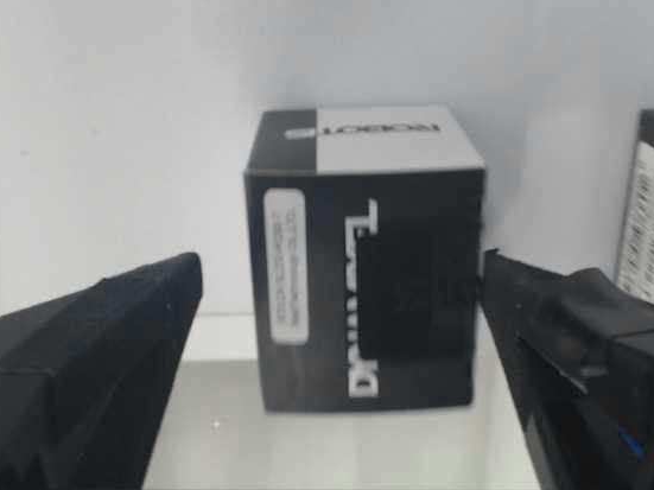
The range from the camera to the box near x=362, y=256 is 158 mm.
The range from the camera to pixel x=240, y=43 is 192 mm.
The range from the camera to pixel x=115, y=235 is 213 mm.
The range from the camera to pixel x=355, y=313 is 164 mm.
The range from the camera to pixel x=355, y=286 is 161 mm.
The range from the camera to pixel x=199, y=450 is 320 mm.
